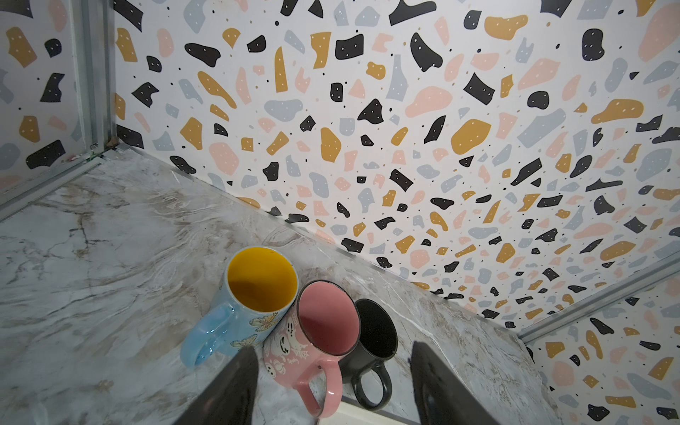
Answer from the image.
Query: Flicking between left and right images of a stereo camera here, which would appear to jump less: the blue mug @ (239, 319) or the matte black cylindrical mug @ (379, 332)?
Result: the matte black cylindrical mug
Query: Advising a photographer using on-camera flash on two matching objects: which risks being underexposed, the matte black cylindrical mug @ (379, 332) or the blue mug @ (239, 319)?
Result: the matte black cylindrical mug
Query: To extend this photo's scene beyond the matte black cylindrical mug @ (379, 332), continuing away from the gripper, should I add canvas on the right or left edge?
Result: right
